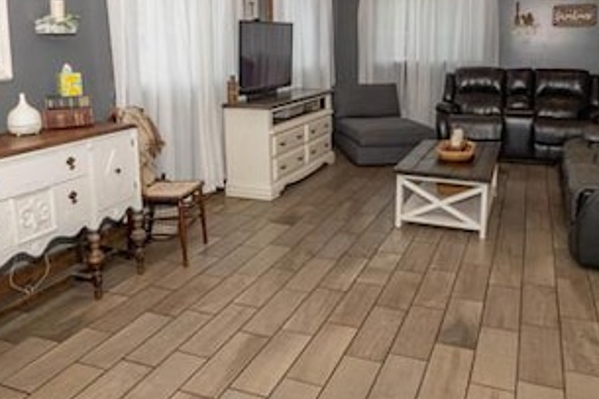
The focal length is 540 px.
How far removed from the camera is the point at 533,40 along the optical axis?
658cm

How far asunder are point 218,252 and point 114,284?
698 mm

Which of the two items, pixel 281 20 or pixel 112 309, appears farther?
pixel 281 20

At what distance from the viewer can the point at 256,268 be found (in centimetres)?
350

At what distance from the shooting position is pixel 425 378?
240cm

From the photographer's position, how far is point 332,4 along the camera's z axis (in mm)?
7292

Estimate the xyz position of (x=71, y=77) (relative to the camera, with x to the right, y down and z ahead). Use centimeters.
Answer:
(-134, -73, 318)

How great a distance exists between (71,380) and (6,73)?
1708 millimetres

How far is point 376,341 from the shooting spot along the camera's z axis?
268 cm

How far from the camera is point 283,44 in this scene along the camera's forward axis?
18.5ft

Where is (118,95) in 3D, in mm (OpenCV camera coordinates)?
(-1268, -751, 3814)

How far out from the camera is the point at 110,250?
3.70 meters

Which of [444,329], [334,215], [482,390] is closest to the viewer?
[482,390]

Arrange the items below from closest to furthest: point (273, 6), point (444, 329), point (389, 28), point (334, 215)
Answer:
point (444, 329)
point (334, 215)
point (273, 6)
point (389, 28)

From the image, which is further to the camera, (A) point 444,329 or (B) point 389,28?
(B) point 389,28

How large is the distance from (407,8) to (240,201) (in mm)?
3830

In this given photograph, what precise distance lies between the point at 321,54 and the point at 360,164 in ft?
5.89

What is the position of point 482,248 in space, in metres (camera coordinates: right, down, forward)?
(1.25, 0.31, 3.73)

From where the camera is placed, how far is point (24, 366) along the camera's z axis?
101 inches

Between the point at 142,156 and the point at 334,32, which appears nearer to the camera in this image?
the point at 142,156

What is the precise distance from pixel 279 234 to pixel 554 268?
6.10 feet

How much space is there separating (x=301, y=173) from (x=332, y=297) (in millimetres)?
2486

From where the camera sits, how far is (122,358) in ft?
8.55
